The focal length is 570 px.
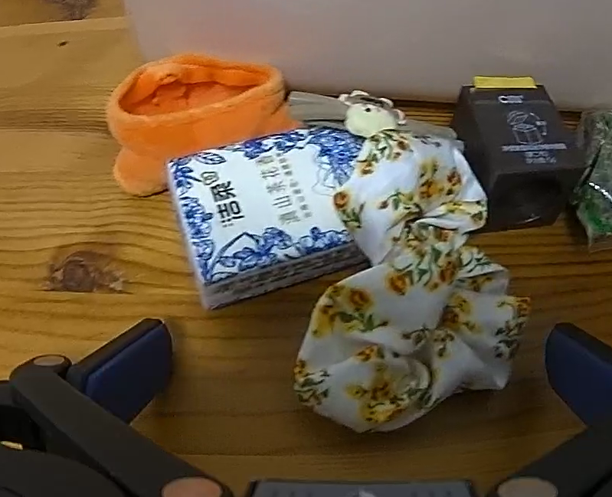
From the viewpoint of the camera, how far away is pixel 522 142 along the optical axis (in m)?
0.168

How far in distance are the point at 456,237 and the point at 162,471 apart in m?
0.102

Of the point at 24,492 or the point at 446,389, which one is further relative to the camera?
the point at 446,389

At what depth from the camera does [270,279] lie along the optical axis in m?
0.165

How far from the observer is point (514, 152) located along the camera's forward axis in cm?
16.6

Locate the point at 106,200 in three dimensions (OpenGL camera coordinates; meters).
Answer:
(-0.070, 0.016, -0.192)

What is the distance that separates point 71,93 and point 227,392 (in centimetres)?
14.5

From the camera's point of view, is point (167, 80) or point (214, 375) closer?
point (214, 375)

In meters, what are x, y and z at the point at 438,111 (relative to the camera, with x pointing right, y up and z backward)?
(0.052, 0.054, -0.218)

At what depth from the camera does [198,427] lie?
0.151 m

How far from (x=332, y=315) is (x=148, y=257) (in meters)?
0.071

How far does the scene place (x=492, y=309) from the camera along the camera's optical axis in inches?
5.70

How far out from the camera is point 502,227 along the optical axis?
187 millimetres

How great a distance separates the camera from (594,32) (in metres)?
0.173

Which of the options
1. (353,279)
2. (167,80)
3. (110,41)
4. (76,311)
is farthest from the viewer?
(110,41)

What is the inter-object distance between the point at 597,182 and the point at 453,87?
66 mm

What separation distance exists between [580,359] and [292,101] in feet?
0.444

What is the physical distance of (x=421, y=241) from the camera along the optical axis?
14.3cm

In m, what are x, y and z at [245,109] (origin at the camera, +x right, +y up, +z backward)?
(-0.020, 0.045, -0.182)

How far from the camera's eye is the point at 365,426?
0.139m

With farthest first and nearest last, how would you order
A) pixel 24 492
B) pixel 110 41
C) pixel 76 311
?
pixel 110 41 → pixel 76 311 → pixel 24 492

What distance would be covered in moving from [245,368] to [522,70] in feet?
0.468

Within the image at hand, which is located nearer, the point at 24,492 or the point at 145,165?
the point at 24,492
